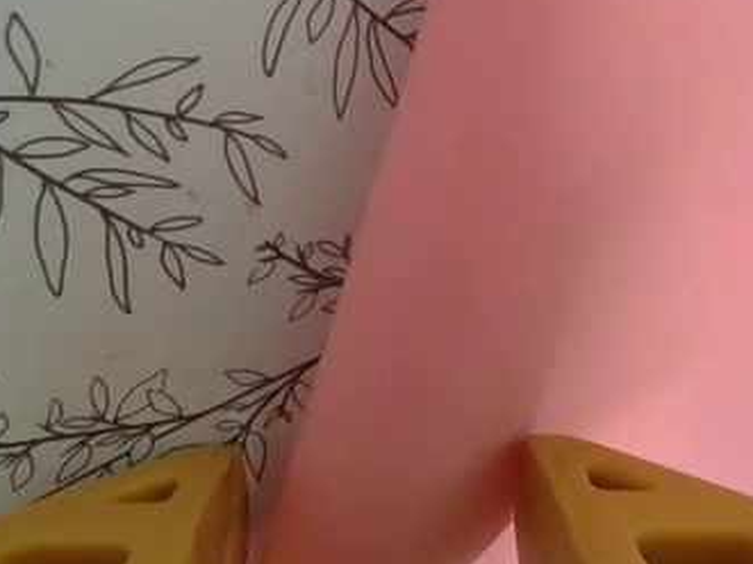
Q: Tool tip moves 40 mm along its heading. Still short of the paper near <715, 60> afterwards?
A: No.
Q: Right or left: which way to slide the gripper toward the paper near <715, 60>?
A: The paper near <715, 60>? right.
